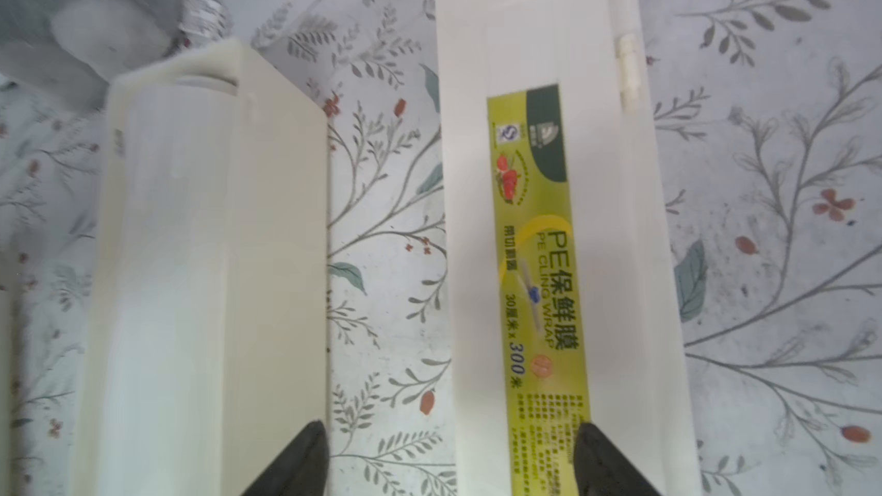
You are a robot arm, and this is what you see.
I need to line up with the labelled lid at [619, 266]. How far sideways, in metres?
0.062 m right

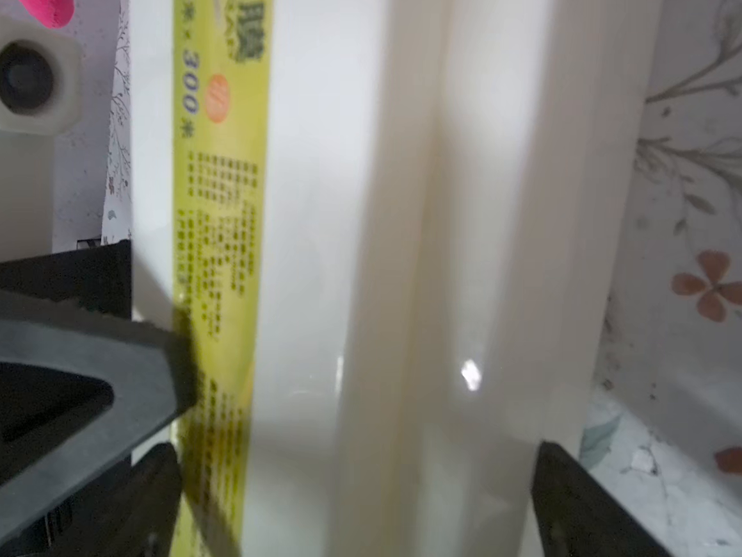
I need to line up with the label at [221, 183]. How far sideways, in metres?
0.026 m left

